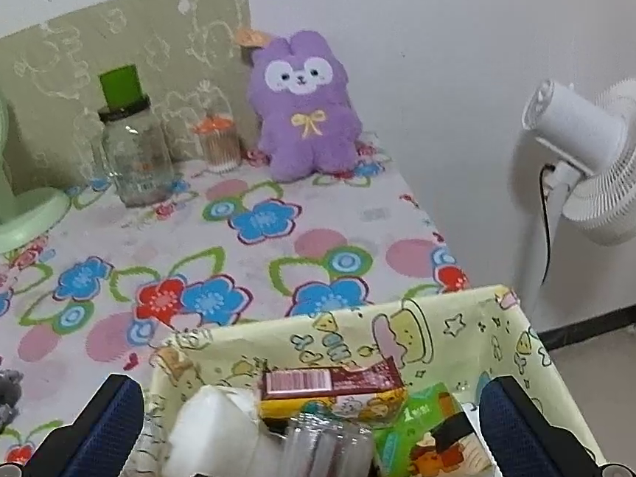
Operator: Estimate depth: the purple plush bunny seen at column 307, row 106. Report lengths in inches. Leave out the unit.
Robot: 22.1
Operator: Estimate depth: the green tissue pack seen at column 425, row 453. Report lengths in inches. Leave out the unit.
Robot: 8.8
Operator: Estimate depth: the red-brown snack packet seen at column 329, row 383. Report lengths in inches. Leave out the unit.
Robot: 8.4
Operator: Estimate depth: the yellow cartoon-print fabric basket seen at column 388, row 335. Report lengths in inches. Leave out the unit.
Robot: 9.5
Operator: width check, the purple plush bunny seen at column 307, row 106 vs 2 in: is it wider
(Y/N)
Robot: Y
